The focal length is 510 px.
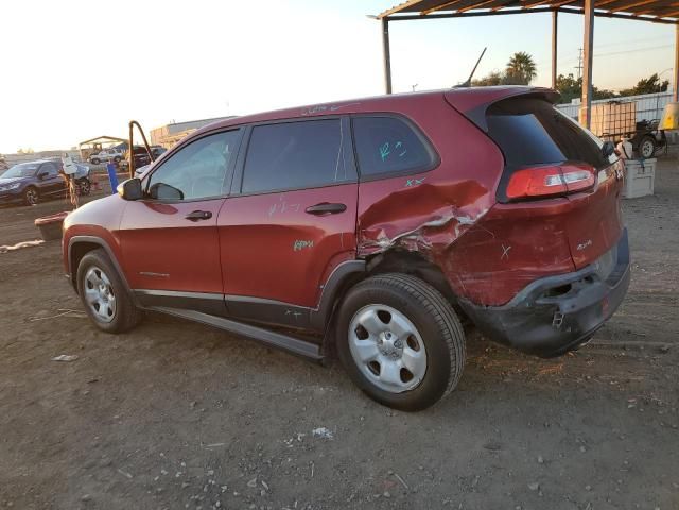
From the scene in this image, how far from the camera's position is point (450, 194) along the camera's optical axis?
2.61 meters

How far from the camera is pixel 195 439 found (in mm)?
2918

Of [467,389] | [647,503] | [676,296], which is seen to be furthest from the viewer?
[676,296]

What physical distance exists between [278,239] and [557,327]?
66.3 inches

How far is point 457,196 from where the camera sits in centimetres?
259

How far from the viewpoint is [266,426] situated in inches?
118

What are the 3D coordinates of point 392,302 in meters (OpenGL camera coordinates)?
(0.29, -0.26, -2.78)

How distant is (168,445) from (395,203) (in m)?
1.86

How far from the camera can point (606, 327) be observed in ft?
12.8

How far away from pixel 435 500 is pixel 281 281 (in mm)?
1574

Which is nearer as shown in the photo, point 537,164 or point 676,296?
point 537,164

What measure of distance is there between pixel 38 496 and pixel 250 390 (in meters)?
1.31

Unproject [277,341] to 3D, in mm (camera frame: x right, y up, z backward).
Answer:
(-414, -577, -3385)

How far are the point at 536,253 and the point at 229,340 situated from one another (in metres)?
2.70

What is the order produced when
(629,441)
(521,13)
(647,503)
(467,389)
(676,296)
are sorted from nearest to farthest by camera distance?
(647,503), (629,441), (467,389), (676,296), (521,13)

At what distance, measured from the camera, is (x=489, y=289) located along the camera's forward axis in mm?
2600

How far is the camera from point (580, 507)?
2.20 m

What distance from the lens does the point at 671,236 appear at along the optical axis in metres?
6.72

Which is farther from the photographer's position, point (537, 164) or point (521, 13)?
point (521, 13)

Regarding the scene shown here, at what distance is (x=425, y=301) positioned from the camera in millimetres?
2711

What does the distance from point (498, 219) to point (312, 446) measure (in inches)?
61.4

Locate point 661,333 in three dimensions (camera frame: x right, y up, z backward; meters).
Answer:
(2.38, -0.58, -3.74)
